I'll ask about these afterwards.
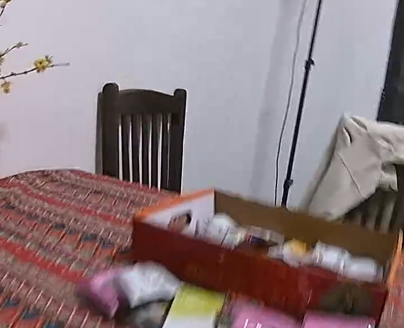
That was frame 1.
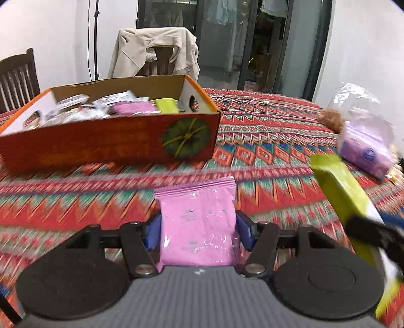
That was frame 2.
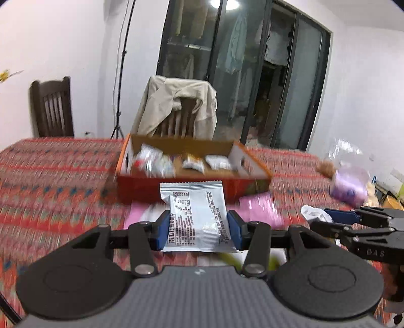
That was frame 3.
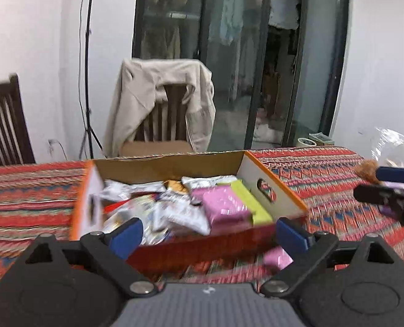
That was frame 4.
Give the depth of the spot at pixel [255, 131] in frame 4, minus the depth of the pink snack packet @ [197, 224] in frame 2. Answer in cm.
258
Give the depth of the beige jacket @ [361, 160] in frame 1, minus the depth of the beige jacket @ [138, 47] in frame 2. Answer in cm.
42
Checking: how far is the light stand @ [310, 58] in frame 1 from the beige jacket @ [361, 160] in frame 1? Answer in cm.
66
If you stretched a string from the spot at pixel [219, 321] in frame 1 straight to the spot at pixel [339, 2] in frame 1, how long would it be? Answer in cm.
189
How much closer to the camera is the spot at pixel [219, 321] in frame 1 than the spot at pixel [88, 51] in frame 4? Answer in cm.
100
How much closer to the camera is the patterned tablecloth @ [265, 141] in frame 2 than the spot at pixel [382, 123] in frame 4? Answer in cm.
161
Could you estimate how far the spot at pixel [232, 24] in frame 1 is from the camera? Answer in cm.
168
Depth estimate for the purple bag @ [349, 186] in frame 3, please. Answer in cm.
45
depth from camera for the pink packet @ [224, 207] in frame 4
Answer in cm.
35
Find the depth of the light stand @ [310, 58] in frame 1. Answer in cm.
177
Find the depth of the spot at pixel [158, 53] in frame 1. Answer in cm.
131
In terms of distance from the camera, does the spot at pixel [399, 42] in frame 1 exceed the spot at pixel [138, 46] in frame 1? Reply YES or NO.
YES
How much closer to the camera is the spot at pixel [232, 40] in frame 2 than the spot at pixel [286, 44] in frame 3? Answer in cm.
44
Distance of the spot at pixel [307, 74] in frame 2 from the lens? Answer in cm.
197
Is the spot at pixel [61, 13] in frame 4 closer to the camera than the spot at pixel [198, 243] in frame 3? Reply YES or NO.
NO
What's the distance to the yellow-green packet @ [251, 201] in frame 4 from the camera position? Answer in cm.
39
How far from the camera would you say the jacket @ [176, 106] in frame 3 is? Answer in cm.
122
